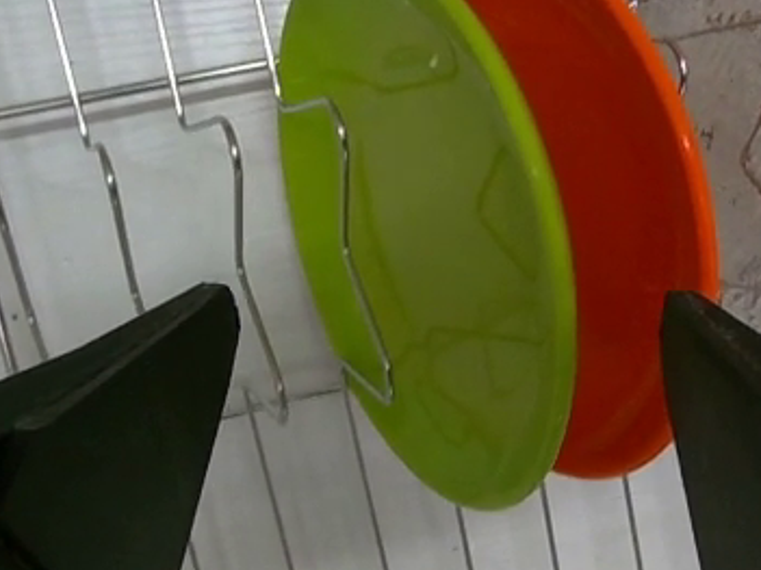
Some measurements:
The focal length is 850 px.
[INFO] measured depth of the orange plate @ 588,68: 0.182 metres
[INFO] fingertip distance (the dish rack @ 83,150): 0.186 metres
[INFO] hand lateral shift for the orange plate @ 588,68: right: 0.029 metres
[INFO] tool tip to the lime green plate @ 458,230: 0.044 metres
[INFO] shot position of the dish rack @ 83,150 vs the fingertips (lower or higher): higher
